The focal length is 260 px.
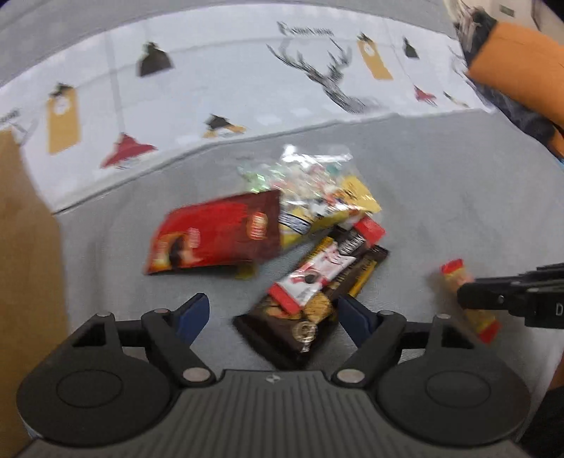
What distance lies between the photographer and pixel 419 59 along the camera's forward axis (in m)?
0.506

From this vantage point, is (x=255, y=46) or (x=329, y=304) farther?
(x=255, y=46)

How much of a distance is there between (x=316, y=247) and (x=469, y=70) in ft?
3.128

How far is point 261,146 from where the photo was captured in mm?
306

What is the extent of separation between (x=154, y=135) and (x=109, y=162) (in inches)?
2.92

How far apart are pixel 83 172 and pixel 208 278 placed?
0.853 feet

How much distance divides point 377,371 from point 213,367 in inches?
4.50

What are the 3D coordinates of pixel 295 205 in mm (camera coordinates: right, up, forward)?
(15, 23, 203)

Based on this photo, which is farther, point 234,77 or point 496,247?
point 234,77

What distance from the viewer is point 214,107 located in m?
0.357

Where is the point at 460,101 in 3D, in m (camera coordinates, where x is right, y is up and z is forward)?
(0.513, 0.371, 0.517)

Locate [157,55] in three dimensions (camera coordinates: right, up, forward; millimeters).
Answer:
(-191, 290, 315)

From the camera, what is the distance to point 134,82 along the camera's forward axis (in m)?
0.312

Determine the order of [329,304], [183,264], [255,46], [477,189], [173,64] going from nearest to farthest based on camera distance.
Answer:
[329,304]
[183,264]
[477,189]
[173,64]
[255,46]

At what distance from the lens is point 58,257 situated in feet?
0.626

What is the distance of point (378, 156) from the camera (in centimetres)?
30.1

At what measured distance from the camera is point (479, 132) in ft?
1.325

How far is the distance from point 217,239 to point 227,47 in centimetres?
36.4

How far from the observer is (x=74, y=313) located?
16.0 centimetres

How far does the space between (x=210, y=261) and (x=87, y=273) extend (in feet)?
0.396

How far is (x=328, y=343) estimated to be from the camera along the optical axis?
153 millimetres

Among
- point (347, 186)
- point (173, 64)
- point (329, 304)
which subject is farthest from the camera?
point (173, 64)
